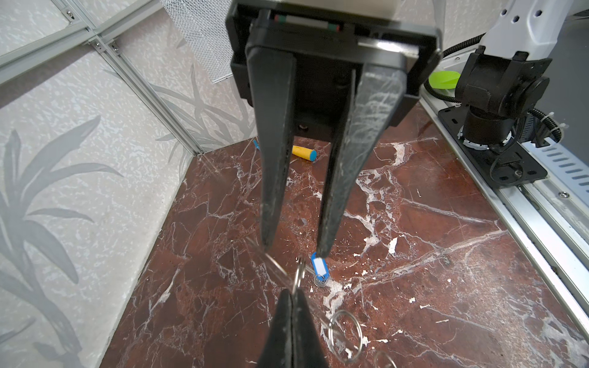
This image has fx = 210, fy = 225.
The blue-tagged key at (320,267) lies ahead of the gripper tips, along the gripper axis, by 18.7 cm.
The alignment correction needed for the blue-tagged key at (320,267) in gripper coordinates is 4.7 cm right and 18.5 cm down.
